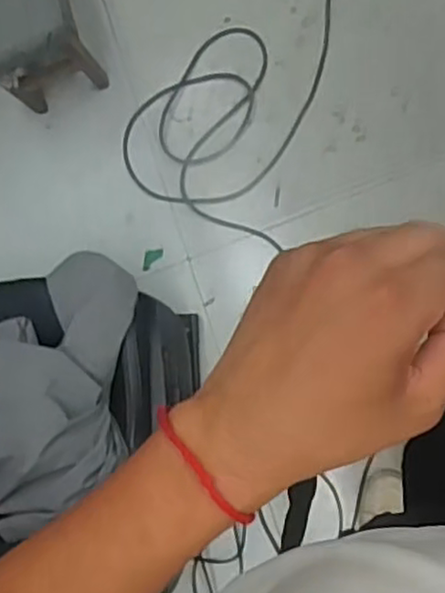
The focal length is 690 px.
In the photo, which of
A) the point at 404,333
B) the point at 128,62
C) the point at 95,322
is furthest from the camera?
the point at 128,62

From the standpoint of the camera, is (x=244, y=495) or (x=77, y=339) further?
(x=77, y=339)

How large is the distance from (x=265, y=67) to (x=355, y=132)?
0.770 feet

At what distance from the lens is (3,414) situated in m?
1.180

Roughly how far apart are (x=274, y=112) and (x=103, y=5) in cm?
45.4

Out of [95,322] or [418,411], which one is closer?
[418,411]

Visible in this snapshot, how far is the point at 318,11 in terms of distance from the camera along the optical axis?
146.7 cm

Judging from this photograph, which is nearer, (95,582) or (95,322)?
(95,582)

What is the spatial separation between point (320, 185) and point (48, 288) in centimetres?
57.7

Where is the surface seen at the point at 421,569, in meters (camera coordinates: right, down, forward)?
(0.095, 0.129, 0.313)

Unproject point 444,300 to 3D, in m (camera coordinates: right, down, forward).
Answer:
(0.087, 0.002, 0.271)

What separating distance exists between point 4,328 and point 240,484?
1034mm

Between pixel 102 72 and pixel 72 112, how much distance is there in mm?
117

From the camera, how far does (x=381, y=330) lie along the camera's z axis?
0.837ft

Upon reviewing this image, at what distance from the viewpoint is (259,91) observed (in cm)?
149.1

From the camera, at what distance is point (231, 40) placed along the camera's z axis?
1504mm

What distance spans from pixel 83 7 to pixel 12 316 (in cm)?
74.0

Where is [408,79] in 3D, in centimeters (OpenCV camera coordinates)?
(36.7, -42.0, 141.6)

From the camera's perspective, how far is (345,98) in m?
1.442

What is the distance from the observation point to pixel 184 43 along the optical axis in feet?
5.032

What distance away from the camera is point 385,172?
1406 millimetres

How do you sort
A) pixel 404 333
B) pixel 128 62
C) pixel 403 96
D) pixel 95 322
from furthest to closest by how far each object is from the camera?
pixel 128 62 > pixel 403 96 > pixel 95 322 > pixel 404 333

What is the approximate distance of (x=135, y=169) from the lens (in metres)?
1.544
